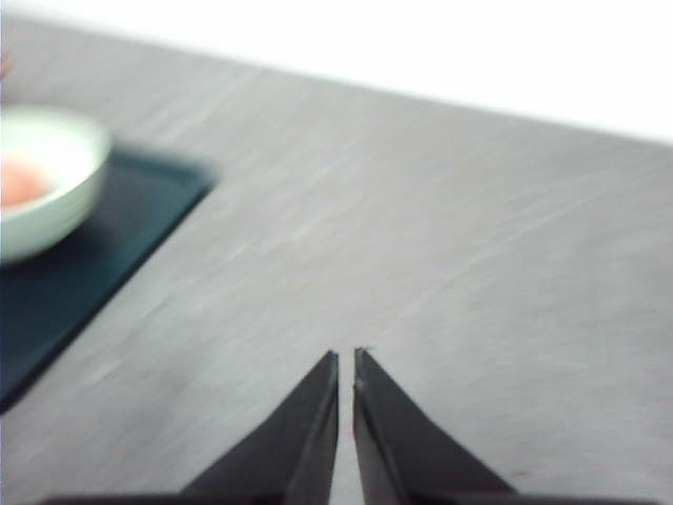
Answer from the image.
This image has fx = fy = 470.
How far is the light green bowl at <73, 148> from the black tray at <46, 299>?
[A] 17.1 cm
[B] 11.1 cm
[B] 11.1 cm
